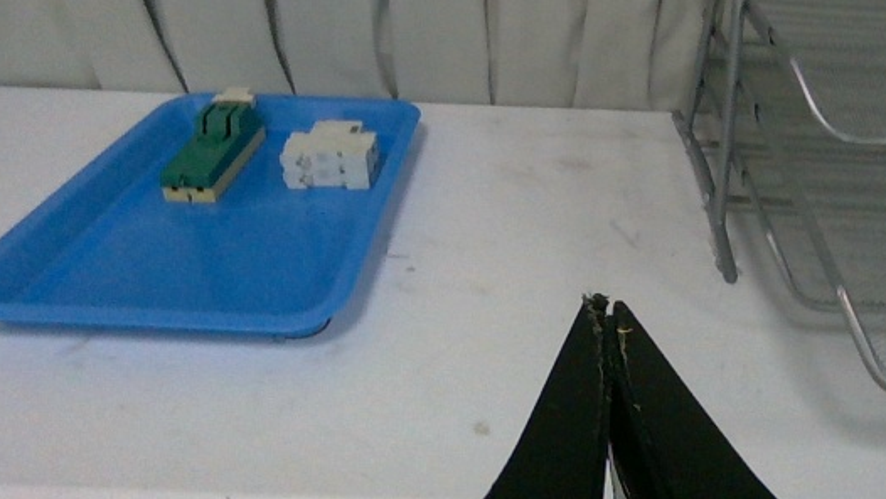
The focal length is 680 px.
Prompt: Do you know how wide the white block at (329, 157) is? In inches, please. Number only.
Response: 3.2

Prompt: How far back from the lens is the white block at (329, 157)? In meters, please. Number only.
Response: 0.579

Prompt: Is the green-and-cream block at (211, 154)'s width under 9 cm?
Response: yes

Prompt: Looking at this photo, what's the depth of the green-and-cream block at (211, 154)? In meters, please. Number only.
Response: 0.580

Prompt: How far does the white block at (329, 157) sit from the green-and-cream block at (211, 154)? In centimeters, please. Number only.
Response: 10.3

